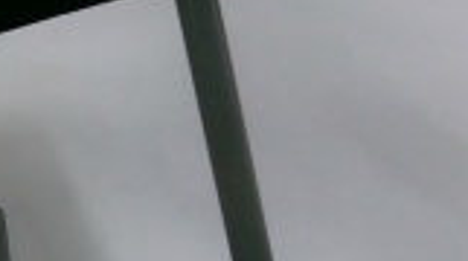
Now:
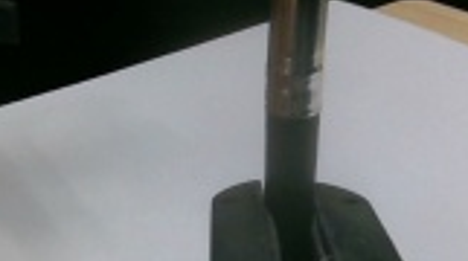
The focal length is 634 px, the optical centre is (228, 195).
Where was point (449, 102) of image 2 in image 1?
out of view
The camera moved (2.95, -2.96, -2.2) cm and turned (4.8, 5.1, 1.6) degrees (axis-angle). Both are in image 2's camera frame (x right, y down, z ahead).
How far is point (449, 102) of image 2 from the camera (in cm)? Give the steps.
Match in image 1: out of view, so can't triangulate
Depth by eye: about 43.2 cm
